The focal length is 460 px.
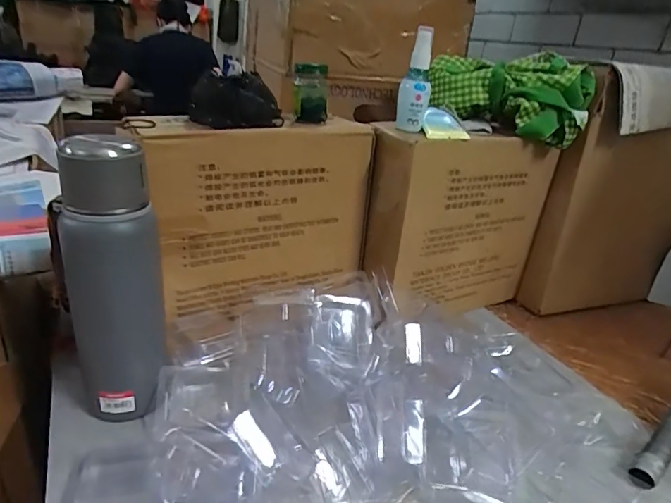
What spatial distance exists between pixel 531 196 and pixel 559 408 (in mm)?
309

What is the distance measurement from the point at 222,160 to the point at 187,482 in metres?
0.310

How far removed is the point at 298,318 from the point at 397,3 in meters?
0.523

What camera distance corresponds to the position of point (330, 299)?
0.572 metres

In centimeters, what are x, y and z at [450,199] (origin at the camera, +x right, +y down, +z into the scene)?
(15.0, -6.8, 60.4)

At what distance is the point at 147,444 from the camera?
43.5 centimetres

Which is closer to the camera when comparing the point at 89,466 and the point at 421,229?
the point at 89,466

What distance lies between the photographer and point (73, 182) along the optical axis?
0.375 meters

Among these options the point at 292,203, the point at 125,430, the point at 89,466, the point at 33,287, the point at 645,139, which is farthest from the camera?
the point at 645,139

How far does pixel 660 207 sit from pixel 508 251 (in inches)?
12.26

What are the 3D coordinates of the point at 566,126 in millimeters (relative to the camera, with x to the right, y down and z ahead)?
(304, -165, 606)

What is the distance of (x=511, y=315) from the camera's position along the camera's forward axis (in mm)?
761

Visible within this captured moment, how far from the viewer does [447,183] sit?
58.9 cm

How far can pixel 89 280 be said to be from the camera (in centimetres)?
42.9

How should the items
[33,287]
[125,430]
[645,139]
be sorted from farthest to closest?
[645,139] → [33,287] → [125,430]

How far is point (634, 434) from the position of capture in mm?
517

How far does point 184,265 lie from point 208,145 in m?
0.140

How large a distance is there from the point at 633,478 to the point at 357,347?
308 mm

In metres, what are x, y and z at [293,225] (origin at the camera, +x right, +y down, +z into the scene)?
(-0.052, -0.033, 0.576)

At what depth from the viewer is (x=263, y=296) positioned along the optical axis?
60.0 centimetres

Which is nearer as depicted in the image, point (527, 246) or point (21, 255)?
point (21, 255)

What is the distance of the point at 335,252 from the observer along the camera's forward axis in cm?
62.6

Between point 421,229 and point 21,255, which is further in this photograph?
point 421,229
